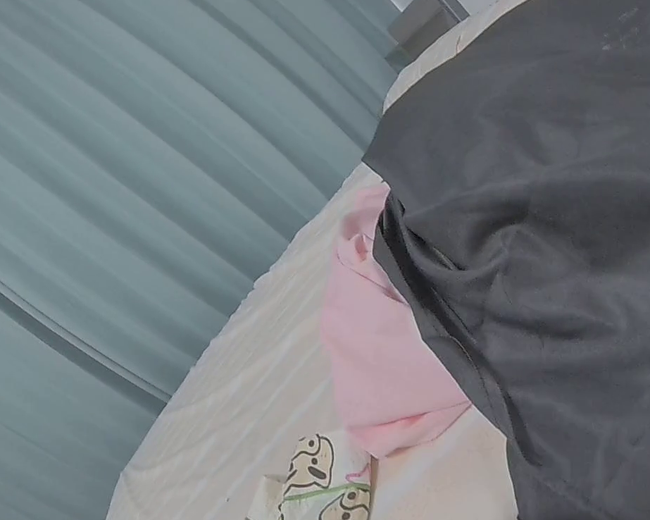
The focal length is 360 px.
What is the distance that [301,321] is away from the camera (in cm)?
49.0

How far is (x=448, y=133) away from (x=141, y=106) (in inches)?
52.02

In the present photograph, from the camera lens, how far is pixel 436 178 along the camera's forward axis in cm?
17.6

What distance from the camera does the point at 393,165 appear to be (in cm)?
22.1

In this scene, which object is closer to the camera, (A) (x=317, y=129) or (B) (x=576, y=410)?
(B) (x=576, y=410)

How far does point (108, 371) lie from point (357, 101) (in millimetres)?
1415

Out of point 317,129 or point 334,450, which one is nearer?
point 334,450

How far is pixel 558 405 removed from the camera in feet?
0.340

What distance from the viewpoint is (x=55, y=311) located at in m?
1.277

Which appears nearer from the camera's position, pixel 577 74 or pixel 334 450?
pixel 577 74

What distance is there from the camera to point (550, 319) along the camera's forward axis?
4.73 inches

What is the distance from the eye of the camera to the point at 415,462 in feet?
0.543

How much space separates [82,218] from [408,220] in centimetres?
140.8

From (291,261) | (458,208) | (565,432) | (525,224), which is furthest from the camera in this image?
(291,261)

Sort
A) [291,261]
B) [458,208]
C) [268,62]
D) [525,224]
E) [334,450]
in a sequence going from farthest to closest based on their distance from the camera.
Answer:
[268,62], [291,261], [334,450], [458,208], [525,224]

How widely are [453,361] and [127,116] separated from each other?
4.613 feet

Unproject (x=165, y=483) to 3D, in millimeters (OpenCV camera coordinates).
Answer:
(-304, 376, 553)

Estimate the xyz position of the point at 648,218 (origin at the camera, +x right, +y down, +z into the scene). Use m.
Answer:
(0.107, -0.022, 0.097)

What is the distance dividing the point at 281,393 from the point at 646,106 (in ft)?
1.256

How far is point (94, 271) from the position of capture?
1282mm

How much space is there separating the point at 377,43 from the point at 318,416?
1486 mm

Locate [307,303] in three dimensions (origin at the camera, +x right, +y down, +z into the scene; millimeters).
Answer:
(-26, 61, 524)

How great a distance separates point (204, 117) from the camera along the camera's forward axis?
1.253 metres
